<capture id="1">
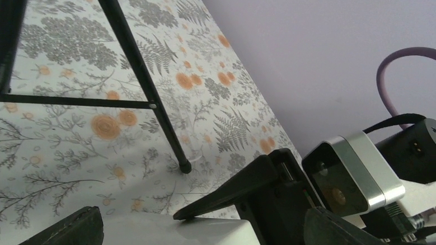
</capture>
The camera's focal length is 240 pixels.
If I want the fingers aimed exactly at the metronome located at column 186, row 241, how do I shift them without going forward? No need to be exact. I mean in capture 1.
left: 1 centimeter, down: 3 centimeters
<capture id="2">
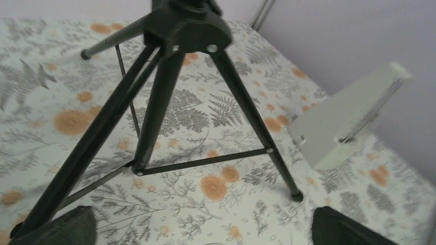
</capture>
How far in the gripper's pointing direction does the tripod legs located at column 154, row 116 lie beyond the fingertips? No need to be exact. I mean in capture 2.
13 centimeters
